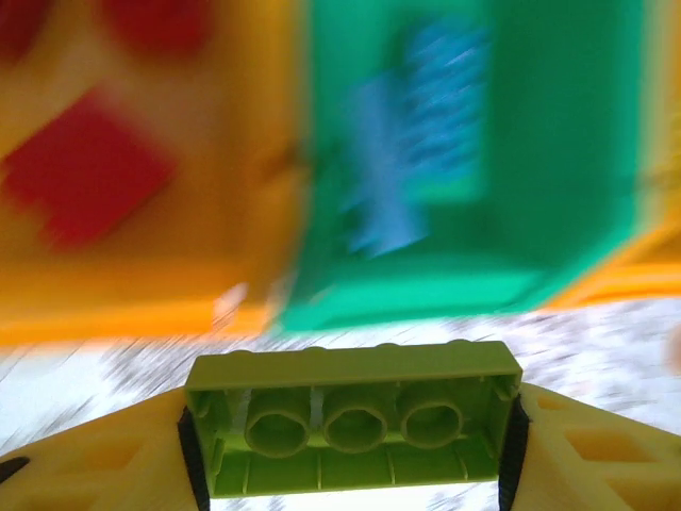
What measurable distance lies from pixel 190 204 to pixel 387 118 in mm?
83

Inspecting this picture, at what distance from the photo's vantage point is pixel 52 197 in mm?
133

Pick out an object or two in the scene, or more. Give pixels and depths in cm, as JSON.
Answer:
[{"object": "green bin", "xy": [479, 266], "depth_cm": 16.9}, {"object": "lime green brick", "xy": [351, 415], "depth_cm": 8.8}]

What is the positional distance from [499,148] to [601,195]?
58 mm

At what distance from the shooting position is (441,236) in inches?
7.79

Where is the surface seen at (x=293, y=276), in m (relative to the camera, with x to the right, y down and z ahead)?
(-0.017, 0.007, 0.136)

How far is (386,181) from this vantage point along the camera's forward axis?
0.510 feet

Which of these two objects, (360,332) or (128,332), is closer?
(128,332)

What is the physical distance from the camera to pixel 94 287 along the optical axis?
120 mm

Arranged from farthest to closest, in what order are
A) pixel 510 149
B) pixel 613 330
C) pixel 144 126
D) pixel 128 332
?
1. pixel 613 330
2. pixel 510 149
3. pixel 144 126
4. pixel 128 332

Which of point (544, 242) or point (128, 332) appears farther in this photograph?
point (544, 242)

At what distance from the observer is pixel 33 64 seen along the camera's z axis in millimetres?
142

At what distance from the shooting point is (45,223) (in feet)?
0.440

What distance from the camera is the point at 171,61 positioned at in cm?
15.5

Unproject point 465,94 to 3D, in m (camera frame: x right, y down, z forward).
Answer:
(0.052, -0.069, 0.176)

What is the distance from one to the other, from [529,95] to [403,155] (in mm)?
60

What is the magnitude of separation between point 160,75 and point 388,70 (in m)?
0.093

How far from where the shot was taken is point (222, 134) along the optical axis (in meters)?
0.163
